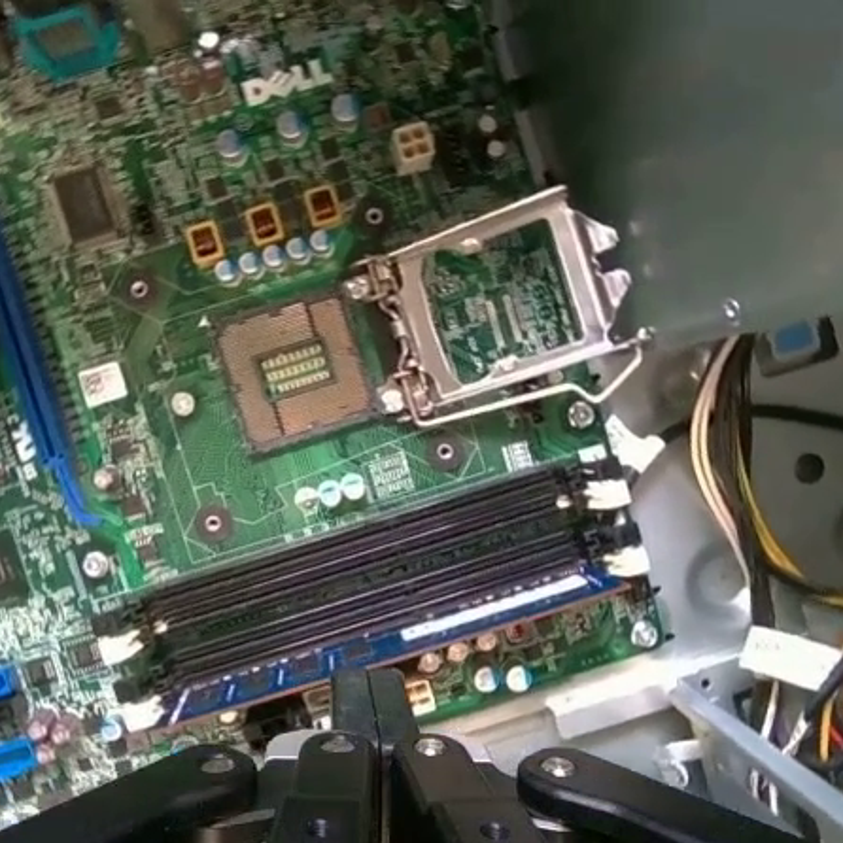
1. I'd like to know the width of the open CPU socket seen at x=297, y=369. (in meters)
0.040m
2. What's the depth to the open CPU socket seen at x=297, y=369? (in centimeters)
22.9cm
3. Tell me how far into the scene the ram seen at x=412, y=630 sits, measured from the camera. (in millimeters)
212mm
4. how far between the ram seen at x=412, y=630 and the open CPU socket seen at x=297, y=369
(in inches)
3.3in
